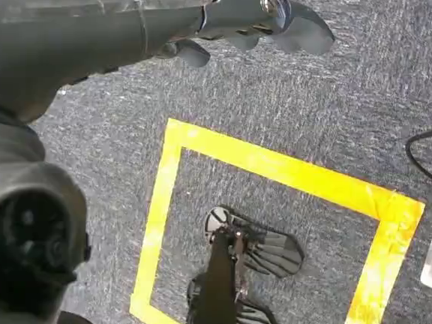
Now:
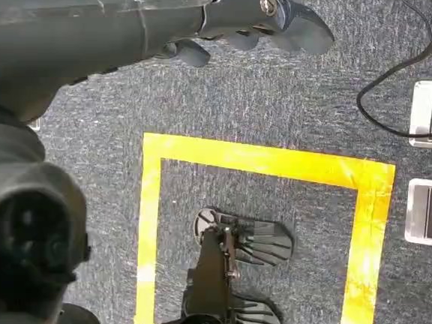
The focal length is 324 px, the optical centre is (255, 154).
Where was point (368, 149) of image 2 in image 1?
[399, 182]
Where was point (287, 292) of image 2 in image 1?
[288, 305]
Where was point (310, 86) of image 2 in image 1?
[350, 104]
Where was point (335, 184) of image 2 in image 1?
[357, 210]
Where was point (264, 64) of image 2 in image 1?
[305, 71]
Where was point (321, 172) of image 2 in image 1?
[345, 194]
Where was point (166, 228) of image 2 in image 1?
[176, 217]
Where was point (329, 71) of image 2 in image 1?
[373, 92]
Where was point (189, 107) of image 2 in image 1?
[219, 101]
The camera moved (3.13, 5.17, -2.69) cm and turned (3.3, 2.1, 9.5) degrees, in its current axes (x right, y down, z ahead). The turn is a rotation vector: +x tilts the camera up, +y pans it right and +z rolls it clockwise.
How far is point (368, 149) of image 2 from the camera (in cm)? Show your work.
In image 1: (399, 182)
Lens distortion: small
Without the rotation = (399, 182) rotated by (-3.3, -2.1, -9.5) degrees = (390, 177)
Parallax in y = 177 - 149 = 28 px
Pixels from centre = 177 - 154 = 23 px
Depth = (focal length * move down - pixels from centre * move ahead) / parallax = (324 * 5.17 - 23 * (-2.69)) / 28 = (1675.08 - (-61.87)) / 28 = 1736.95 / 28 = 62.0 cm
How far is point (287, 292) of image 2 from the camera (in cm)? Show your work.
In image 1: (288, 305)
Lens distortion: small
Without the rotation = (288, 305) rotated by (-3.3, -2.1, -9.5) degrees = (303, 321)
Parallax in y = 321 - 292 = 29 px
Pixels from centre = 321 - 154 = 167 px
Depth = (focal length * move down - pixels from centre * move ahead) / parallax = (324 * 5.17 - 167 * (-2.69)) / 29 = (1675.08 - (-449.23)) / 29 = 2124.31 / 29 = 73.3 cm
